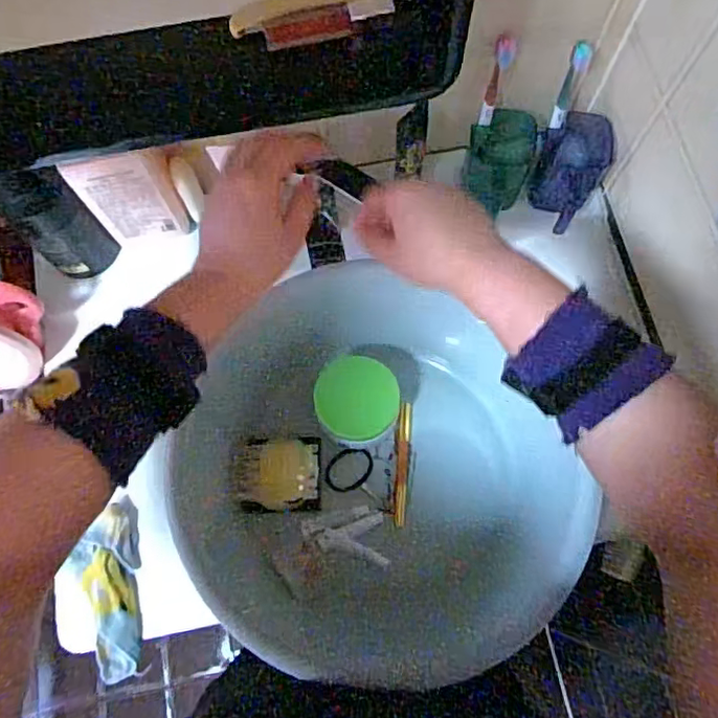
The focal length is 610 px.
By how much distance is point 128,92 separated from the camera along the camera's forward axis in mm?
559

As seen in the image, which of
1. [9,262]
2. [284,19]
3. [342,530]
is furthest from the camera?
[9,262]

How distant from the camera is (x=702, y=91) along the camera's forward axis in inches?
22.01

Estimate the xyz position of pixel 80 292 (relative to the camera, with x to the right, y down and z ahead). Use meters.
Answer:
(-0.347, -0.083, 0.763)

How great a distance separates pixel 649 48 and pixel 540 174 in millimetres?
167

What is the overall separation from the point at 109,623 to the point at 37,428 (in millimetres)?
388

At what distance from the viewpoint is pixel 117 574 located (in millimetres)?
653

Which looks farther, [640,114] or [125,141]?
[640,114]

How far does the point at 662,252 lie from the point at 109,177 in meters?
0.592

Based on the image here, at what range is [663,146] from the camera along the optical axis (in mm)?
633

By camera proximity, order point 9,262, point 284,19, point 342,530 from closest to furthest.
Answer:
point 284,19
point 342,530
point 9,262

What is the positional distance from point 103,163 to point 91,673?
0.514 metres

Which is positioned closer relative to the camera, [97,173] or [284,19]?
[284,19]

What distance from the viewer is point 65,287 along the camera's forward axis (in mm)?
763

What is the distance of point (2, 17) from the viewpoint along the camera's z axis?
1.683 feet

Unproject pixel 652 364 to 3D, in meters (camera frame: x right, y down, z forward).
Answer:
(0.171, 0.003, 0.357)

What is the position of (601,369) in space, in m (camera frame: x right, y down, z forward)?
(0.146, 0.007, 0.368)

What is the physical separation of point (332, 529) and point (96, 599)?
25.4 cm

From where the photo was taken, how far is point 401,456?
69.1cm

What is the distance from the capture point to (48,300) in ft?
2.459

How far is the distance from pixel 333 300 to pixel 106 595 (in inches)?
15.71

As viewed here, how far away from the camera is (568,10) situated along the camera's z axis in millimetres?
602

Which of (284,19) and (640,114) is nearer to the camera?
(284,19)
